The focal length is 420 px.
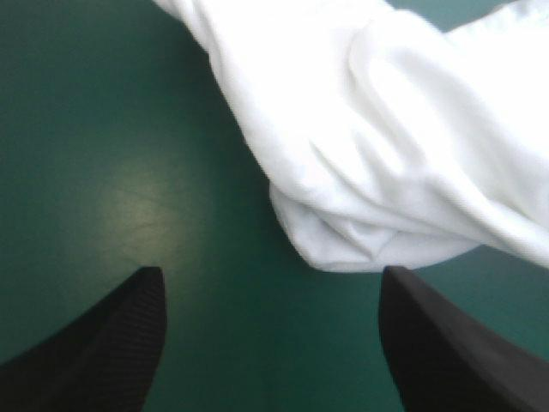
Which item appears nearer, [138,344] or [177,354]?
[138,344]

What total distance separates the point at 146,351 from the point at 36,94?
13.3cm

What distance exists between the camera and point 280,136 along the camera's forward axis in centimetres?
12.6

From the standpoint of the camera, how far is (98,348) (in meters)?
0.078

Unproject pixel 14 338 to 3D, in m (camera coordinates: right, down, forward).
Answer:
(-0.117, 0.070, 0.195)

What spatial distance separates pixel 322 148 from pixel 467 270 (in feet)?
0.290

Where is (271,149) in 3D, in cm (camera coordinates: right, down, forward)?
(0.0, -1.1, 12.7)

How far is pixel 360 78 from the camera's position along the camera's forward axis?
13.5 centimetres

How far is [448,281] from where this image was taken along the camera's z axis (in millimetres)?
174

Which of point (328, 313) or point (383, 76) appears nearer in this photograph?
point (383, 76)

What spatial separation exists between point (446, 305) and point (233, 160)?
10.7cm

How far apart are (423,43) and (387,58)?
0.011 metres

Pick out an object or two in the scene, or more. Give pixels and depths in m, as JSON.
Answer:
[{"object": "T-shirt", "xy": [386, 172], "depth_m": 0.131}]

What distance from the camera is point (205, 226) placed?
18.2 cm

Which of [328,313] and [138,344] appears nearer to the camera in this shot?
[138,344]

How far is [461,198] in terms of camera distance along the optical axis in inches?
5.12

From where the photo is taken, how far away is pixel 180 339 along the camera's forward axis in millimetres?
187

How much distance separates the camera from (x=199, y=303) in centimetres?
18.5
